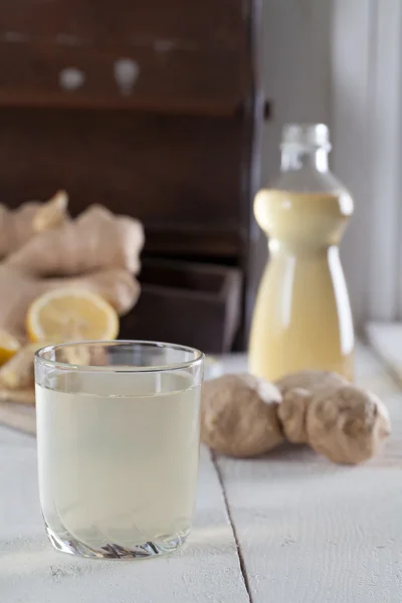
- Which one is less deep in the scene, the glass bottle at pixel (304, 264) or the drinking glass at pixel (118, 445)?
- The drinking glass, by the look of it.
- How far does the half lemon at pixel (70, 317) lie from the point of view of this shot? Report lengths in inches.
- 36.2 in.
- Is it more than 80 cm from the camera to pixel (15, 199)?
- Yes.
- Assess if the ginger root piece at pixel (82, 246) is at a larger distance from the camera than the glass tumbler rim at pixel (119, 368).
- Yes.
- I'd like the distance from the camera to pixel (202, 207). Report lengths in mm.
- Somewhere near 1128 mm.
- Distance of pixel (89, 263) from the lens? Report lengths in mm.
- Around 989 mm.
